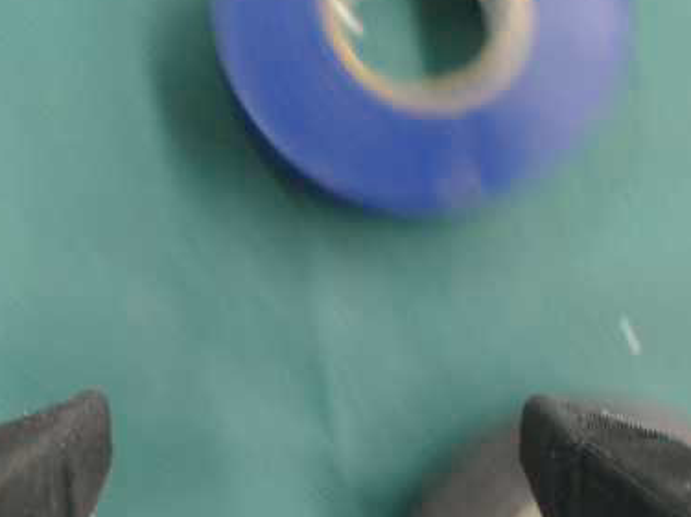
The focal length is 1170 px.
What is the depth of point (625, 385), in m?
0.23
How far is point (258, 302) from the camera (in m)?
0.22
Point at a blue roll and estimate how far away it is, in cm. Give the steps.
Position in the image: (441, 144)
Endpoints: (229, 79), (620, 79)
Apparent size = 620 - 229 = 391 px
Real size ≈ 7.1 cm
Depth = focal length × real size / apparent size = 1170 × 7.1 / 391 = 21.2 cm
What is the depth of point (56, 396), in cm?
21.9
